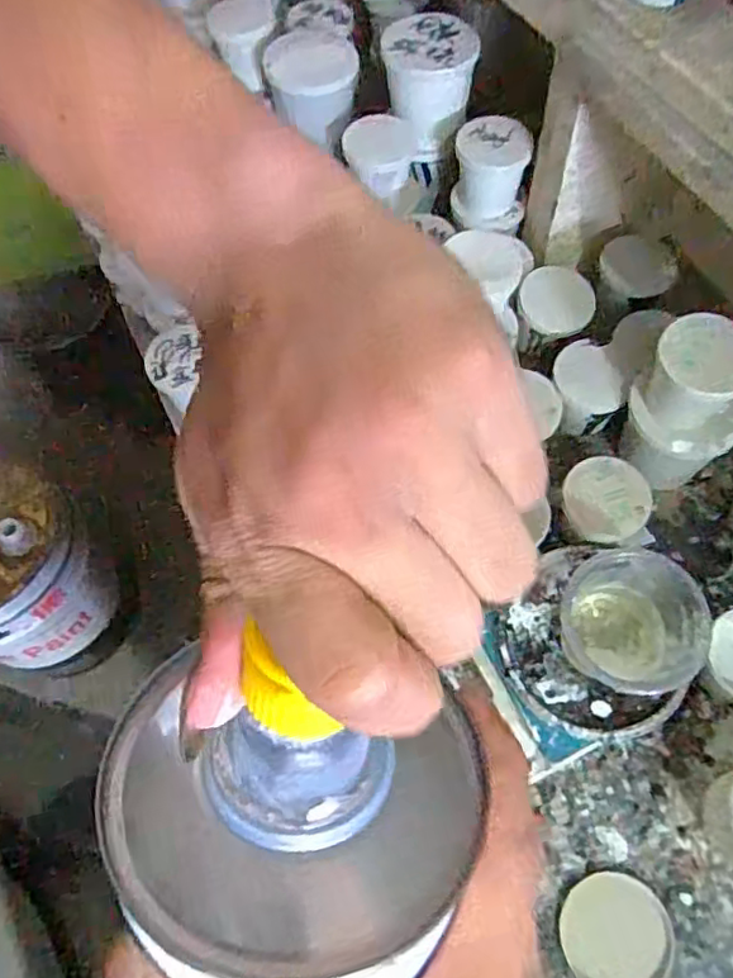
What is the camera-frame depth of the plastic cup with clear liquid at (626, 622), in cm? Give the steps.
Opposite edges: (559, 622), (711, 622)
Actual span across the view: about 11.3 cm
Span in pixels = 711 - 559 = 152 px
Focal length: about 730 px
Depth = focal length * actual span / span in pixels = 730 * 11.3 / 152 = 54.3 cm
